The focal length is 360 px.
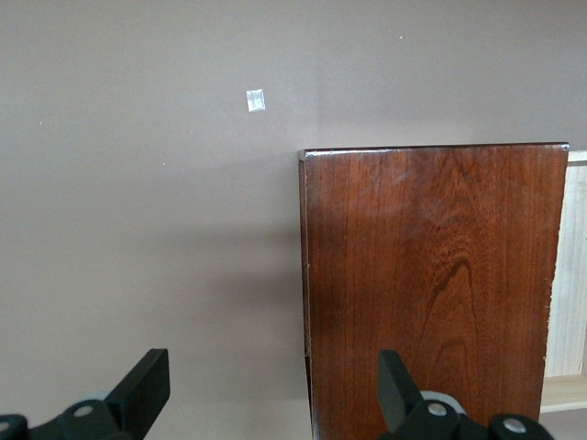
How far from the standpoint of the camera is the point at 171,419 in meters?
0.607

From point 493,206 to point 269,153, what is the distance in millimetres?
312

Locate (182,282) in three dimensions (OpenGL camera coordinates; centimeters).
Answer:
(-18.0, -9.3, -56.2)

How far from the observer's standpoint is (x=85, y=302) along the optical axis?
561mm

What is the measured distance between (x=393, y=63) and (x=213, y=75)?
0.263 meters

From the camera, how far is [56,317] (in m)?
0.563

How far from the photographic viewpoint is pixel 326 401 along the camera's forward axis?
1.242ft

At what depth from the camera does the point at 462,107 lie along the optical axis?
0.533 metres

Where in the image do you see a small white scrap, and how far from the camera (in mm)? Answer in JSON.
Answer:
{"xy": [257, 101], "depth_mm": 517}

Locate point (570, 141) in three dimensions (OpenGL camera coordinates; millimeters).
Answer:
(426, 128, -548)

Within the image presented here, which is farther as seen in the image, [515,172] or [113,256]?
[113,256]

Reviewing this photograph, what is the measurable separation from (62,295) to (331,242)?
46.5 centimetres

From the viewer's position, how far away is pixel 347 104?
1.722 feet

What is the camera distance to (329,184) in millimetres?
335

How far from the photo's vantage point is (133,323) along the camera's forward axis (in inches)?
22.47

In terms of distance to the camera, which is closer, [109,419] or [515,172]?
[109,419]

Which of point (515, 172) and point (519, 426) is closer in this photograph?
point (519, 426)

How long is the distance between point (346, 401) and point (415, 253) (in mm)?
176
